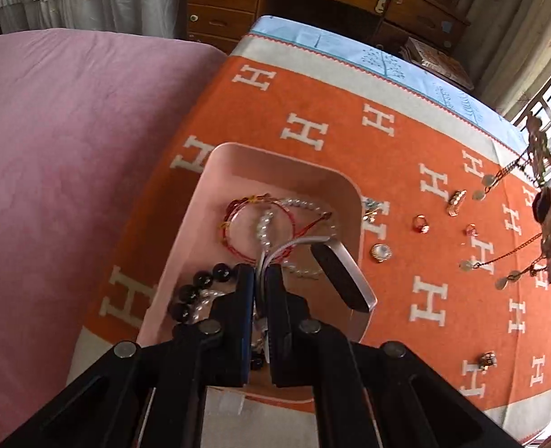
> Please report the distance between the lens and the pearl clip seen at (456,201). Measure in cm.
29.4
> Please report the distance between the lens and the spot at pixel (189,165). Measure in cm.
25.5
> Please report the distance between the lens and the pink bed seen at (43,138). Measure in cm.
37.2
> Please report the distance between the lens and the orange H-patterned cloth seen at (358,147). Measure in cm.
30.3
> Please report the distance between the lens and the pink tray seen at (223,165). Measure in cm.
23.5
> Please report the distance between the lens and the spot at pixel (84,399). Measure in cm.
4.8
